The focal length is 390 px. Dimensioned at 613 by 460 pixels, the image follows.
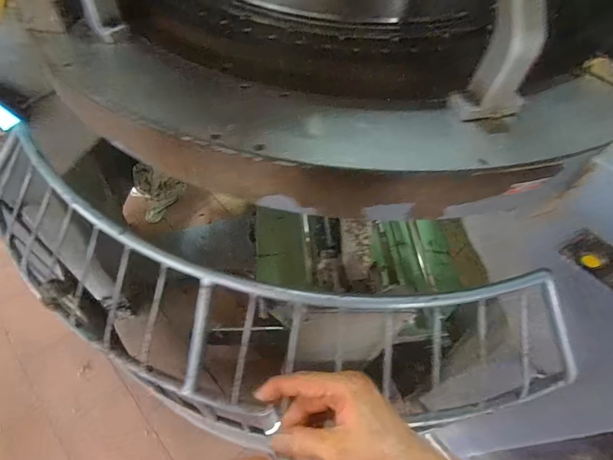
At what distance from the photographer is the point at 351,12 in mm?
633

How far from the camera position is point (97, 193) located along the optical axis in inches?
53.79

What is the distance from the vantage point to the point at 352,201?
0.508 metres

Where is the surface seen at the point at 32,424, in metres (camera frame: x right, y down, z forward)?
(-0.933, 0.658, 1.303)

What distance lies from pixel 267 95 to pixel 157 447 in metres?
1.269

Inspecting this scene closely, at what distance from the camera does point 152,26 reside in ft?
1.870

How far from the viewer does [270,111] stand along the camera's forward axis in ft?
1.632

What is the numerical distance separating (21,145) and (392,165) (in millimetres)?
663

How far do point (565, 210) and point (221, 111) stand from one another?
0.529 m

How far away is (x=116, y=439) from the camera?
1305mm

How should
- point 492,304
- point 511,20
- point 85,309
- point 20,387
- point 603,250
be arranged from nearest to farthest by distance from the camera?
point 511,20 < point 603,250 < point 85,309 < point 492,304 < point 20,387

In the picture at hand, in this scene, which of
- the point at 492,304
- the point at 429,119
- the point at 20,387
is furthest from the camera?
the point at 20,387

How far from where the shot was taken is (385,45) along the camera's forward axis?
0.557 metres

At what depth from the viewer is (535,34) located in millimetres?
429

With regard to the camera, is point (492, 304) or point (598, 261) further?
point (492, 304)

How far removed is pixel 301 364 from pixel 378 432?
0.650m

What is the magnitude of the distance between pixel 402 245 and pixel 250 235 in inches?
25.11

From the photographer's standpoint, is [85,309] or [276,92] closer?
[276,92]

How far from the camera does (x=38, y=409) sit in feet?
4.317

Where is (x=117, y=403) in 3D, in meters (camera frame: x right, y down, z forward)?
(-0.654, 0.598, 1.348)

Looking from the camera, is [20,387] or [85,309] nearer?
[85,309]

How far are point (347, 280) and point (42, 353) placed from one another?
1328 mm

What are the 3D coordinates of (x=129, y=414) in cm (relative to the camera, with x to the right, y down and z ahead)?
(-60.7, 62.7, 133.5)
